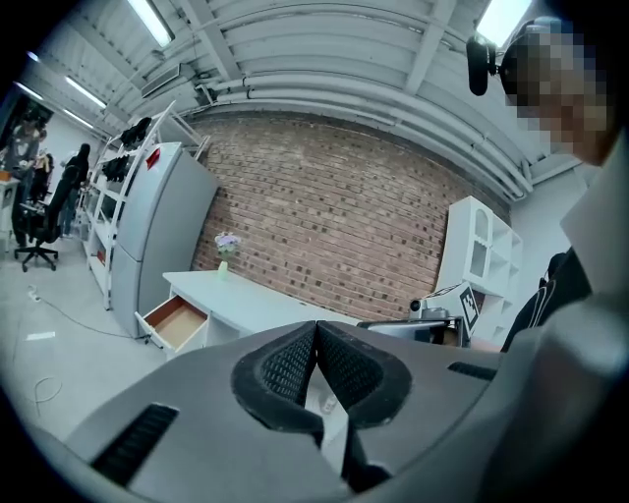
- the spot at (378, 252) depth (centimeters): 114.7
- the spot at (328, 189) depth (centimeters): 121.8
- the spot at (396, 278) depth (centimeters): 112.0
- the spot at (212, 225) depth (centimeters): 125.9
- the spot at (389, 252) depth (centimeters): 114.1
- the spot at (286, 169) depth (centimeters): 125.8
